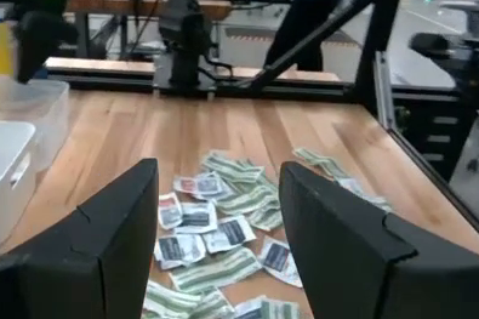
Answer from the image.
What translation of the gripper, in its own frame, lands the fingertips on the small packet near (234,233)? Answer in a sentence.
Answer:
The TCP reaches the small packet near (234,233) after a tool-frame translation of 1.5 inches to the right, 8.5 inches down and 10.6 inches forward.
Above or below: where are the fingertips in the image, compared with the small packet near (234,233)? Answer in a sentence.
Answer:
In the image, the fingertips are above the small packet near (234,233).
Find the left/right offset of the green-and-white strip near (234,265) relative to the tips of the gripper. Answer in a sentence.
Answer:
The arm's lateral step to align the jaws with the green-and-white strip near (234,265) is 1.3 inches to the right.
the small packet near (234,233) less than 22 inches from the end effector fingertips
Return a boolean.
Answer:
true
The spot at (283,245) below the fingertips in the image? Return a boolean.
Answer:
True.
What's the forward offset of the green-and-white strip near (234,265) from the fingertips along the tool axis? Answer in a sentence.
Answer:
The green-and-white strip near (234,265) lies ahead of the gripper tips, along the gripper axis, by 8.9 inches.
